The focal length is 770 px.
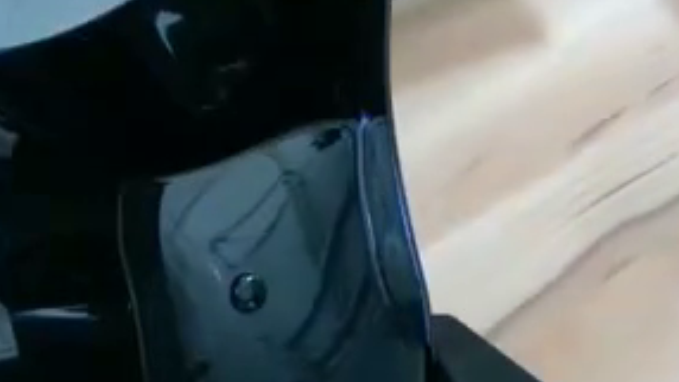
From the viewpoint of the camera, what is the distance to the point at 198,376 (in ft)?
0.441

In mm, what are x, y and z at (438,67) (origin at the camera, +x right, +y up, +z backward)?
(39, 48, -304)

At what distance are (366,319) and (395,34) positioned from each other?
8.01 inches

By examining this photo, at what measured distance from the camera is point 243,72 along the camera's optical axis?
0.125m

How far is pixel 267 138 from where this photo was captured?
135 mm

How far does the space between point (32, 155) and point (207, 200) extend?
0.032 meters

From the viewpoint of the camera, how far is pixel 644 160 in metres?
0.294

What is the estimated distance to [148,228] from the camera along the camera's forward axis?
14.3cm

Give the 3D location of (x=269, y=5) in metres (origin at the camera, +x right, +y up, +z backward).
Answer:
(-0.010, 0.027, -0.115)

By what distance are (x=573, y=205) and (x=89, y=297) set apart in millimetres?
196

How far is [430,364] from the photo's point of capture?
87 mm

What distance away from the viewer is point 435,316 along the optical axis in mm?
105

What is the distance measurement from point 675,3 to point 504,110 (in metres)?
0.095

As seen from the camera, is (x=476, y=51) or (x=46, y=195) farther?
(x=476, y=51)

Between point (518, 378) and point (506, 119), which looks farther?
point (506, 119)

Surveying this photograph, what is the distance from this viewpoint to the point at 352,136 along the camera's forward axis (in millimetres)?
129

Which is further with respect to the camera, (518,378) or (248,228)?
(248,228)

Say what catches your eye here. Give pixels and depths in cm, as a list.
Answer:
- black square mini plate (165, 228): 14.2 cm
